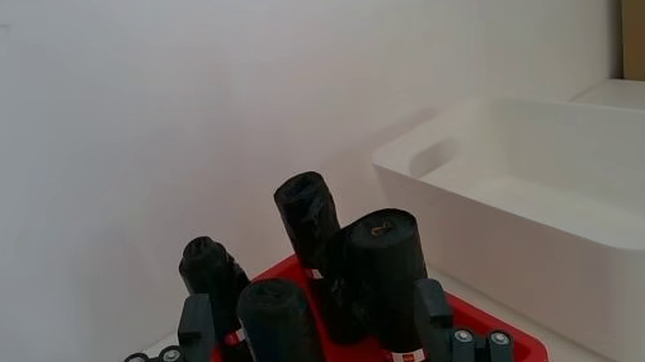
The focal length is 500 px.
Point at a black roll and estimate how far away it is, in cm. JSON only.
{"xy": [274, 314], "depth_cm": 27.0}
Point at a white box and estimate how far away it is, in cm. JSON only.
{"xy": [558, 206], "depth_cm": 54.4}
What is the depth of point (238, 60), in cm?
52.3
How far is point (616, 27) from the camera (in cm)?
82.7
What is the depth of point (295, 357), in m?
0.278
